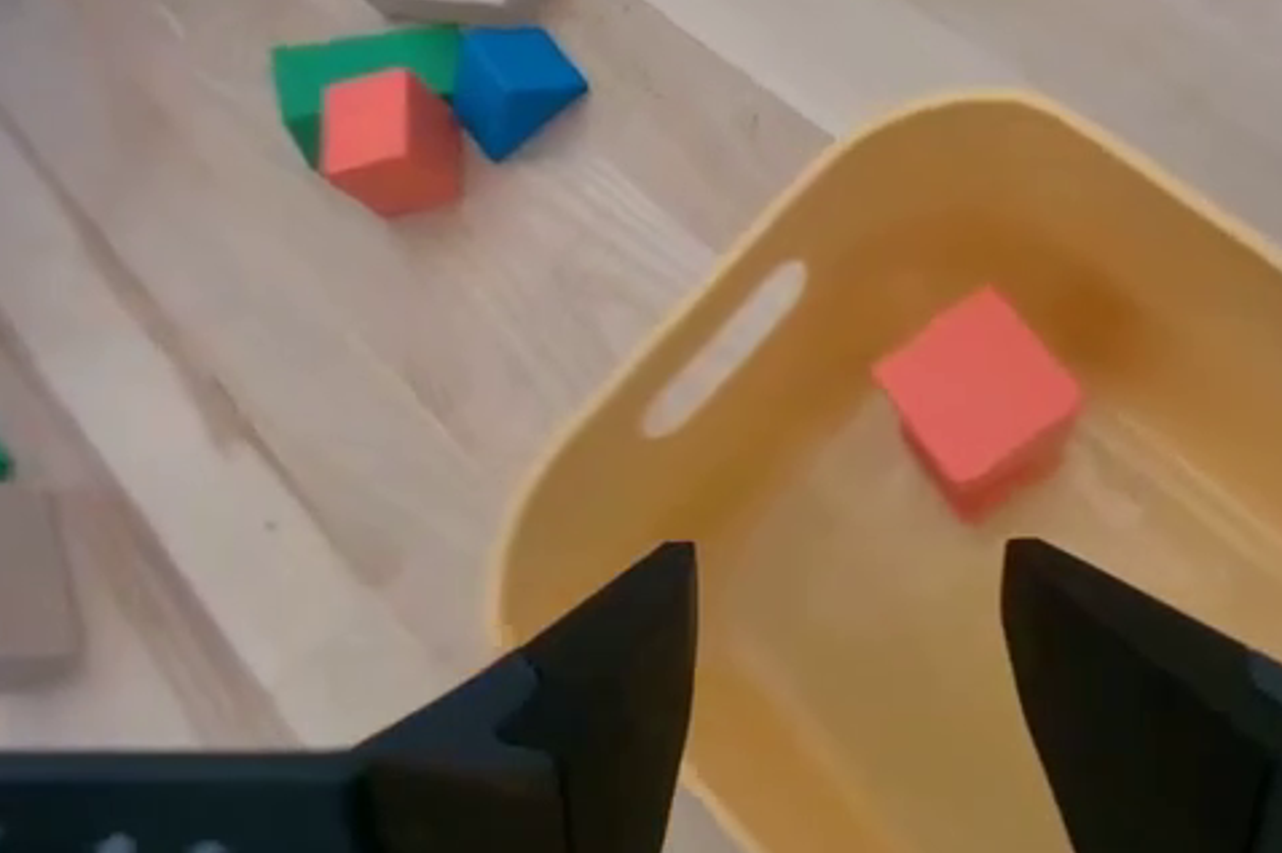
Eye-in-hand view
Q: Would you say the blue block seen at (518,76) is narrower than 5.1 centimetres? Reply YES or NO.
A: YES.
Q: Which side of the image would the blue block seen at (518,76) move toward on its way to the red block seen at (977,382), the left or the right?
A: Right.
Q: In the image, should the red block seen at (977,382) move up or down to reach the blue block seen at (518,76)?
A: Up.
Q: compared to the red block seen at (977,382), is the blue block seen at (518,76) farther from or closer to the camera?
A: Farther.
